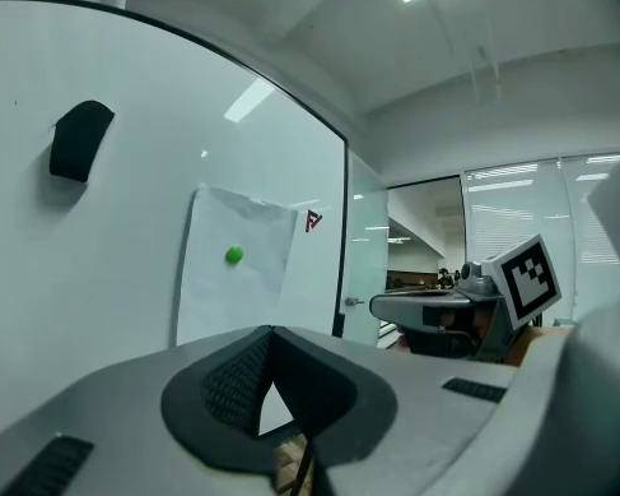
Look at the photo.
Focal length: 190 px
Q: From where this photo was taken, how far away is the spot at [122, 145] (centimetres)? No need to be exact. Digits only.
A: 17
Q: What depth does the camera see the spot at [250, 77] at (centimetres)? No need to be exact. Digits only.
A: 33
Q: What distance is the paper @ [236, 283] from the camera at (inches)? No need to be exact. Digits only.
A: 13
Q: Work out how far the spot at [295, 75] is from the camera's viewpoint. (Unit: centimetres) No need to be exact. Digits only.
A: 151
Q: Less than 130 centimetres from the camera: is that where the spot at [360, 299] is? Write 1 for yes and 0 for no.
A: 0
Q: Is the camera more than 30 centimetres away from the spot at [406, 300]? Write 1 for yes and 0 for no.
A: 0
